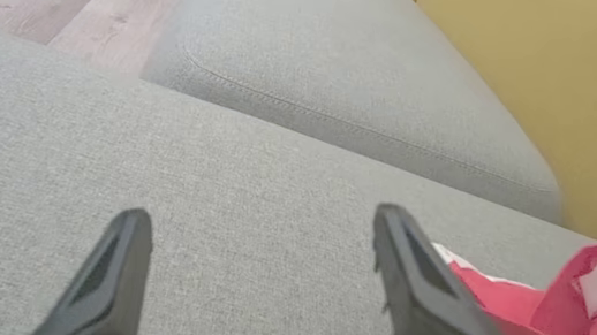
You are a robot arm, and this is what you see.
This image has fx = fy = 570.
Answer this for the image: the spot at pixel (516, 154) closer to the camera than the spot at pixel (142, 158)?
No.
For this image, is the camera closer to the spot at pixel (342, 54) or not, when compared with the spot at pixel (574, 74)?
Yes.
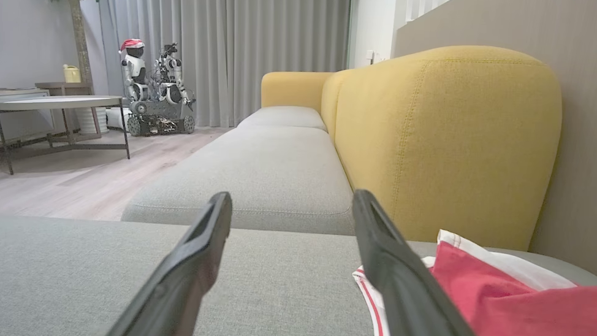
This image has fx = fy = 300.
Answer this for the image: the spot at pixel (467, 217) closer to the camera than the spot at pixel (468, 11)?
Yes.
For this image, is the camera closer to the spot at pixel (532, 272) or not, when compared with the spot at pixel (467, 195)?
Yes.
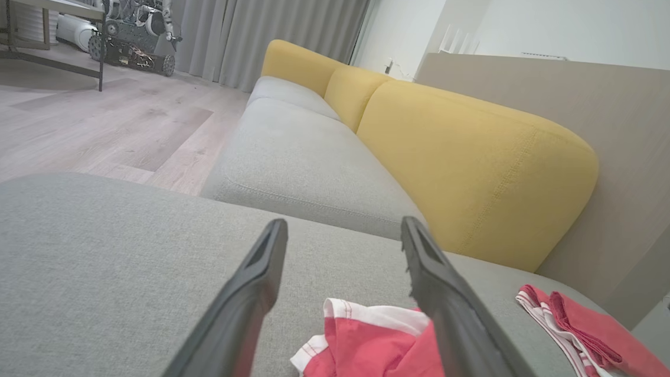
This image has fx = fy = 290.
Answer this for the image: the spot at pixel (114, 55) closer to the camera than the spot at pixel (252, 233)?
No.
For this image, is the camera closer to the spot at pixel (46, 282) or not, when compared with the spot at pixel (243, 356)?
No.
